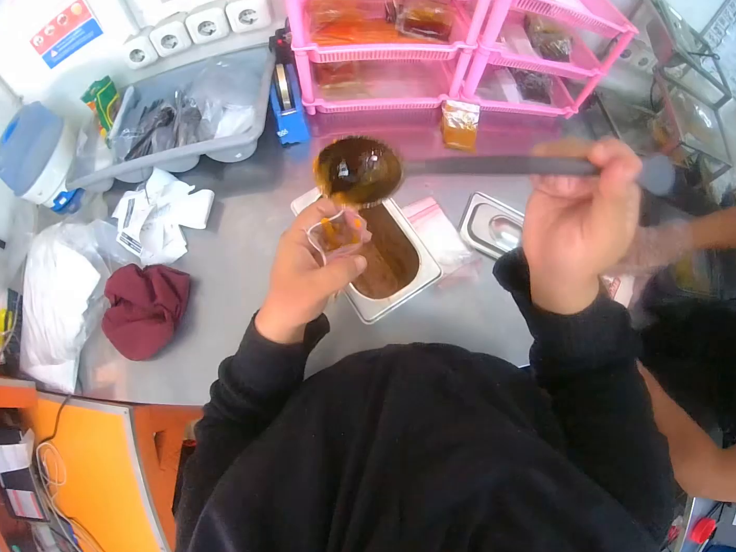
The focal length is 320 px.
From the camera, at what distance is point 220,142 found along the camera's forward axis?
19.38 inches

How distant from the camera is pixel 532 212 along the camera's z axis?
0.196 metres

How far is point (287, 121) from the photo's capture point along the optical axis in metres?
0.522

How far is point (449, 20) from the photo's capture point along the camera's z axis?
1.455 ft

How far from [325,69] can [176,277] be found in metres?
0.535

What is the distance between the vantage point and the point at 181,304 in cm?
47.7

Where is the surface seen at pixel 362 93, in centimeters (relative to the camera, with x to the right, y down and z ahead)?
(-1.6, -39.7, 61.8)

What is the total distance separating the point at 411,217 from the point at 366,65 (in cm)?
39.6

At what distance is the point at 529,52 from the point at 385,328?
2.063ft

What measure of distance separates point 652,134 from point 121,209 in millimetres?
1446

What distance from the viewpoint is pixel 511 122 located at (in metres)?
0.723

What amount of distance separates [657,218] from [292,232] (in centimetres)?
61.2

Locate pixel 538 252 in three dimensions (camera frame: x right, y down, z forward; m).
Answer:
(0.111, -0.015, 0.189)

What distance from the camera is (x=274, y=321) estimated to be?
253mm

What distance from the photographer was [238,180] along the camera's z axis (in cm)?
60.1

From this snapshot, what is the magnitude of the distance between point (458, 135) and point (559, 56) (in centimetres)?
32.5

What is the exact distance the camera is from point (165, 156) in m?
0.514

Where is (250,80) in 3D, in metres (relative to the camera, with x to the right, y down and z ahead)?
(-0.250, -0.408, 0.551)
